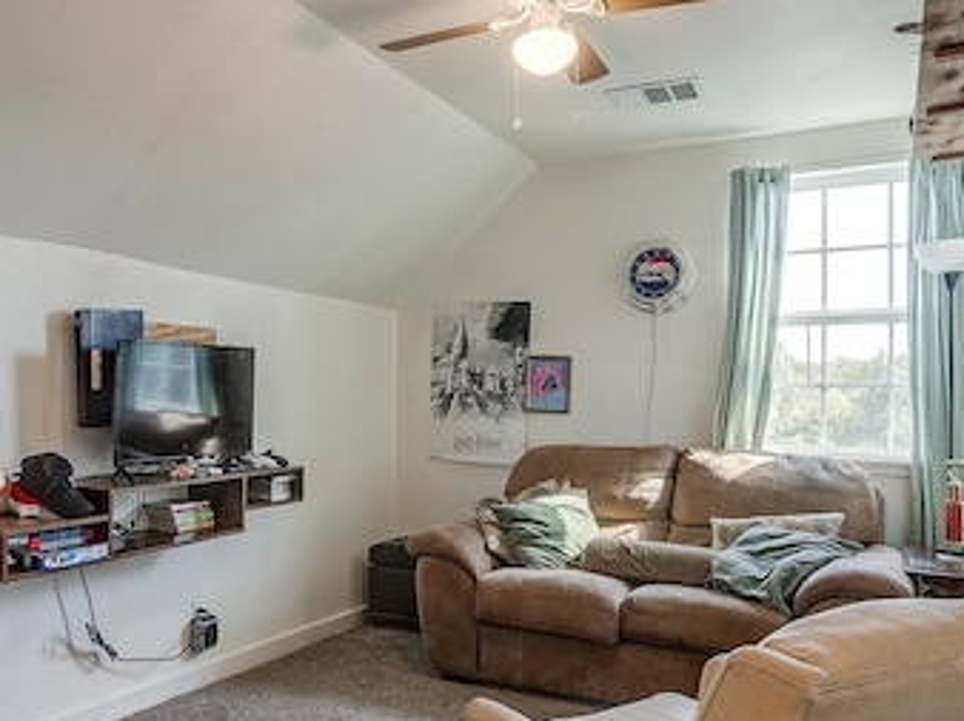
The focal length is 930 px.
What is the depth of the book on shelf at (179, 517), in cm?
373.9
